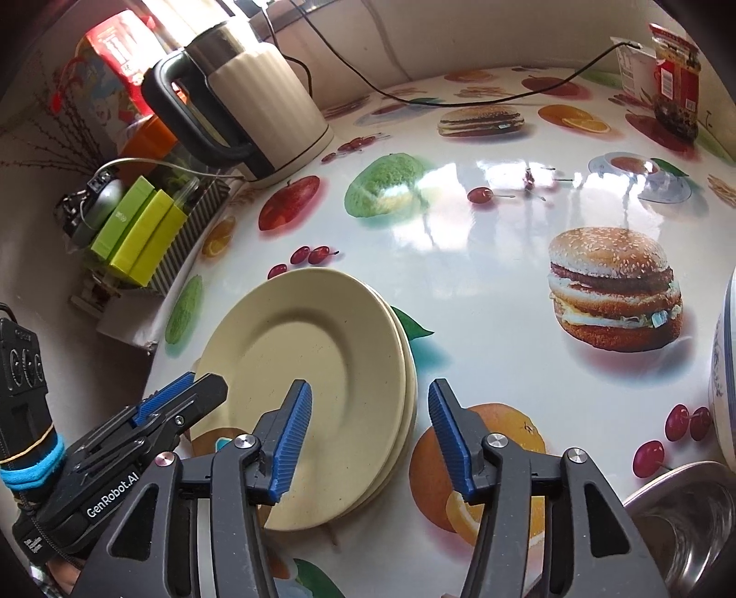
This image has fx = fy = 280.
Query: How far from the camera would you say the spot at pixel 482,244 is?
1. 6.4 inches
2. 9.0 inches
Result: 1. 6.4 inches
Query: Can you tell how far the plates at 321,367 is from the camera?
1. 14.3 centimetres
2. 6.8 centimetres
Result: 1. 14.3 centimetres
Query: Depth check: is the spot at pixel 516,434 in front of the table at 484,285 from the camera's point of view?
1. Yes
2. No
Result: 1. Yes
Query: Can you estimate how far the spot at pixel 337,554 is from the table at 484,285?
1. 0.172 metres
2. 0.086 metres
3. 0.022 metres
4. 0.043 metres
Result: 1. 0.172 metres
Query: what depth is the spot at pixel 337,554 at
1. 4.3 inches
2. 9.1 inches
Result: 1. 4.3 inches
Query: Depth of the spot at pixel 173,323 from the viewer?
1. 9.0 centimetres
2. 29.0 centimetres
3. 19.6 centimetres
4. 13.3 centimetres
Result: 2. 29.0 centimetres
